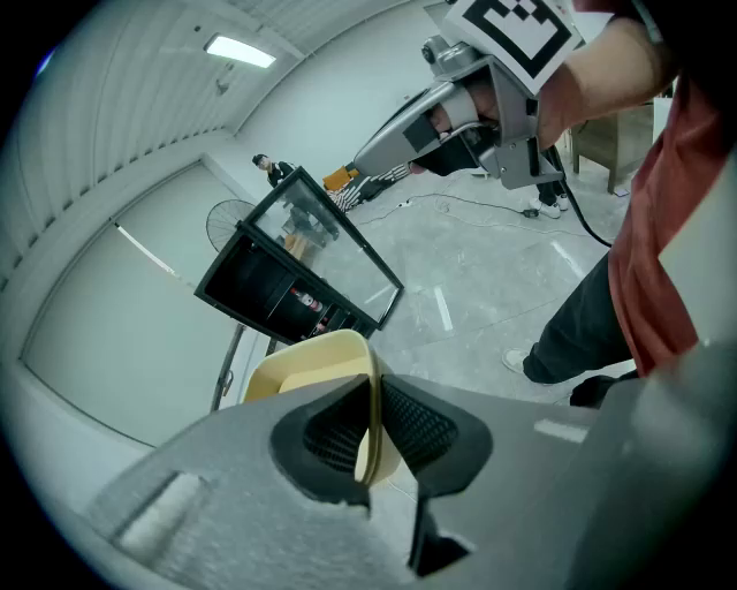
The surface at <250, 231> and the surface at <403, 188>: which of them is farther from the lens?
the surface at <403, 188>
Please give distance of the surface at <287, 261> from the surface at <462, 293>.
around 1007mm
Which is closer: the surface at <295, 178>, the surface at <428, 254>?
the surface at <295, 178>
I'd like the distance from the camera to the surface at <462, 293>.
around 1022mm
how far away is the surface at <297, 277> from the camera in this shot
around 897mm
does the surface at <287, 261> sit further than 430mm away from the lens
yes
